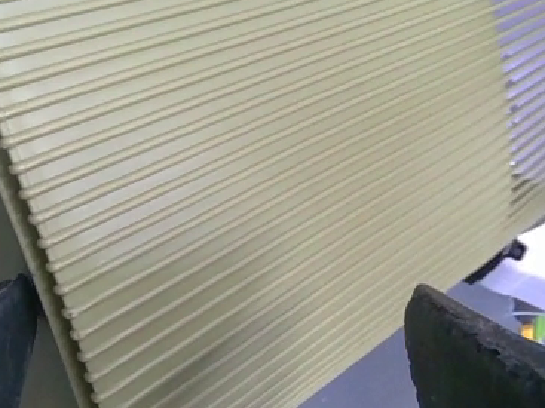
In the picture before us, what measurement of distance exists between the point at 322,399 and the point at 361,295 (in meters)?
0.407

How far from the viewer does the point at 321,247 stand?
0.179 metres

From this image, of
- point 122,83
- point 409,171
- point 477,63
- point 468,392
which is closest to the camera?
point 468,392

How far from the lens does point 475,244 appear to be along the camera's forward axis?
239 millimetres

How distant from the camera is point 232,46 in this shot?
0.525 feet

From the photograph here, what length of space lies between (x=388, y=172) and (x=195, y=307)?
0.081 m

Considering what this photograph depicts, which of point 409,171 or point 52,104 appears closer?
point 52,104

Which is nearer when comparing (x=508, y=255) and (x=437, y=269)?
(x=437, y=269)

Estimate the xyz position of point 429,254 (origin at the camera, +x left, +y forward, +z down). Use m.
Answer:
(-0.052, 0.217, 0.017)

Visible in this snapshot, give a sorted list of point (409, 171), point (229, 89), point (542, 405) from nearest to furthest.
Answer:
point (542, 405)
point (229, 89)
point (409, 171)

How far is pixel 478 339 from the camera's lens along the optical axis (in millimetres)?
108

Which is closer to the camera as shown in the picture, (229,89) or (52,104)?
(52,104)

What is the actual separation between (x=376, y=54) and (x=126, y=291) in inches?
4.27

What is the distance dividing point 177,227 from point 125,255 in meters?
0.015

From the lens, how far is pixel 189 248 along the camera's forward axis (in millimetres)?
149

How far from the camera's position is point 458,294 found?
2.319 feet

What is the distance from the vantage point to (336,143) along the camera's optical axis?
0.184 m

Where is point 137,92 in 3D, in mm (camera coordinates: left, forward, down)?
(30, 140, -25)

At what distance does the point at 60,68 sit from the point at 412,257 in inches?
5.04

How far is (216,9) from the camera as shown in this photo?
157mm

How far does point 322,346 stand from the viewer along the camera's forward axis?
0.184m

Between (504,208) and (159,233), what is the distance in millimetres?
157

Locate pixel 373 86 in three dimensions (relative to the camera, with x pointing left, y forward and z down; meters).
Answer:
(-0.030, 0.196, -0.035)
